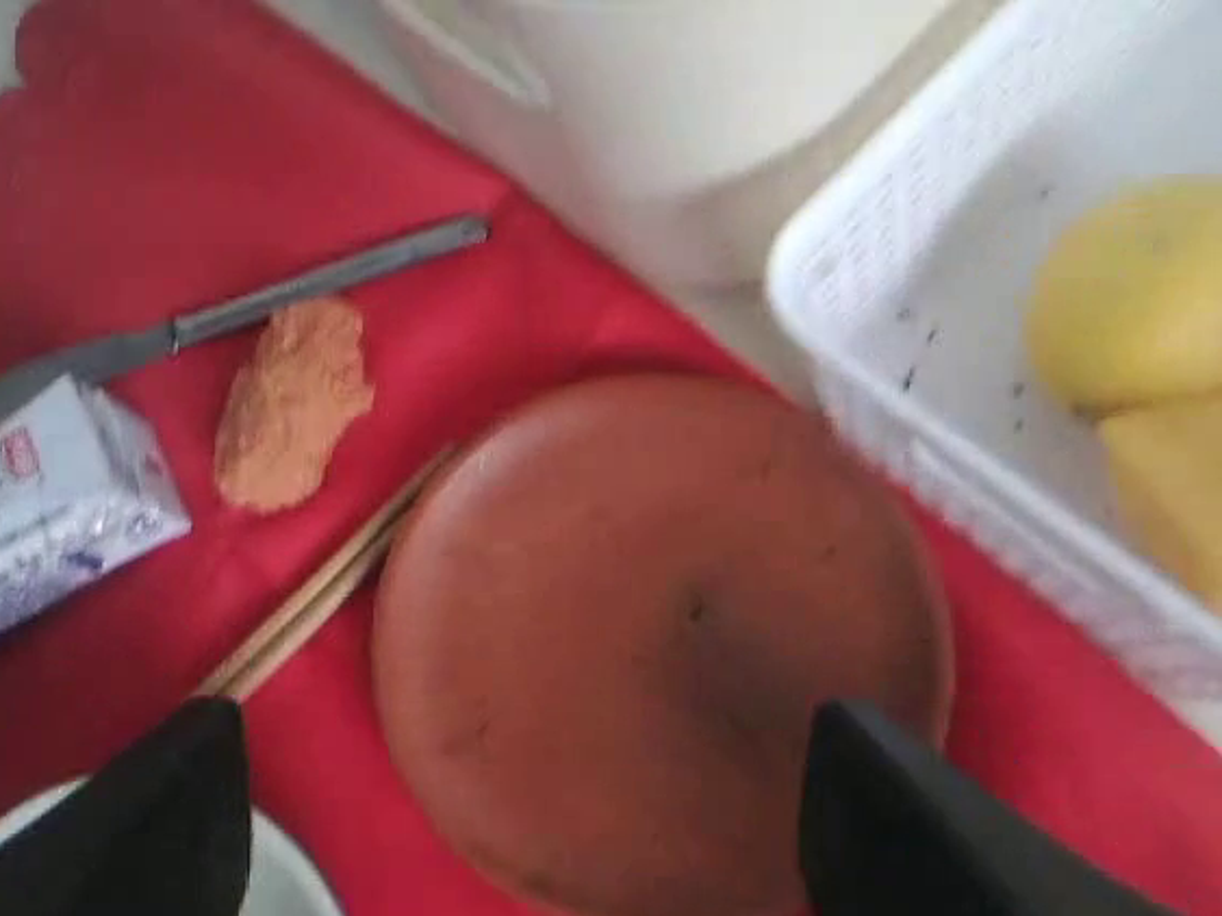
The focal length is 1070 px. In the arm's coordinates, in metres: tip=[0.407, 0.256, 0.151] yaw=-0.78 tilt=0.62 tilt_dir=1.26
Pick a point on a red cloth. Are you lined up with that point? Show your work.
Red cloth: pixel (183, 153)
Spot straight below the gripper: (711, 726)
Gap right in the picture: about -0.180 m
Gap up in the picture: about 0.189 m
Picture right, in the arm's axes = (cos(yaw), sin(yaw)) = (cos(-0.78), sin(-0.78)) = (0.711, -0.703)
Picture up, in the arm's axes = (-sin(yaw), cos(yaw)) = (0.703, 0.711)
Move = gap right * picture right + gap up * picture up = -0.180 * (0.711, -0.703) + 0.189 * (0.703, 0.711) = (0.005, 0.261) m
Target = tip + move = (0.407, 0.256) + (0.005, 0.261) = (0.412, 0.517) m
Length of the move = sqrt(0.005^2 + 0.261^2) = 0.261 m
Lined up (within 0.02 m)? 0.261 >= 0.02, so no
